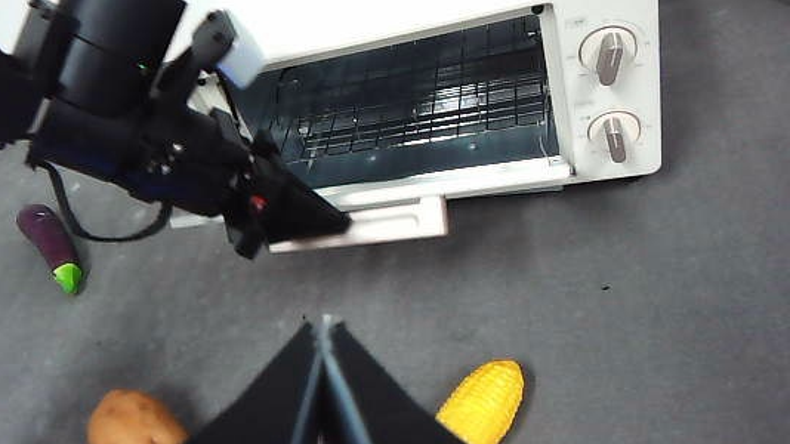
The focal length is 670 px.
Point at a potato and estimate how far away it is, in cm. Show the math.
Position in the image: (135, 426)
Opposite edges: (86, 427), (182, 427)
Apparent size = 182 - 86 = 96 px
True size ≈ 7.6 cm
Distance from the camera = focal length · true size / apparent size = 670 · 7.6 / 96 = 53.0 cm
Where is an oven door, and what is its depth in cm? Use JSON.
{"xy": [361, 218], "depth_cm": 52.7}
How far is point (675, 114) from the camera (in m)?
0.602
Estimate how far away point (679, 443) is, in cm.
41.6
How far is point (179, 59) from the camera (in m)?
0.394
